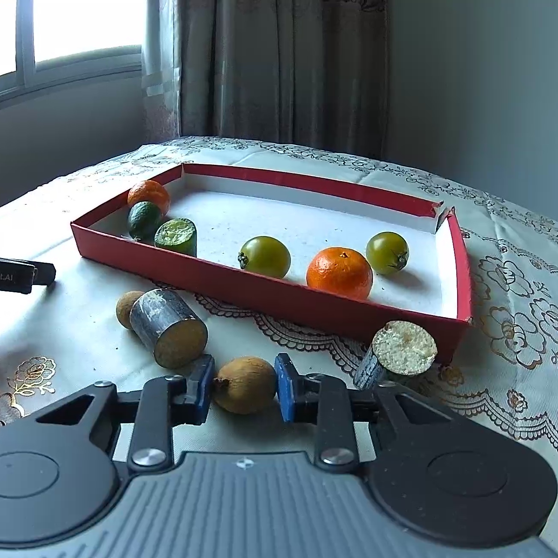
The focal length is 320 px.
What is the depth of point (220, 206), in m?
0.34
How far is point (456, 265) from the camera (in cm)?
20.9
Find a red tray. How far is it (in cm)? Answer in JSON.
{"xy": [272, 296], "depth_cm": 19.0}
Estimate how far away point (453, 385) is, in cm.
15.0
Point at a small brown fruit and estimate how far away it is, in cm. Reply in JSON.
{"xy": [244, 384], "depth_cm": 13.8}
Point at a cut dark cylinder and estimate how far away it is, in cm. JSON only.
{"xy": [168, 328], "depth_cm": 15.6}
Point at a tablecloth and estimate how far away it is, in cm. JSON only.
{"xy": [74, 338], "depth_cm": 18.5}
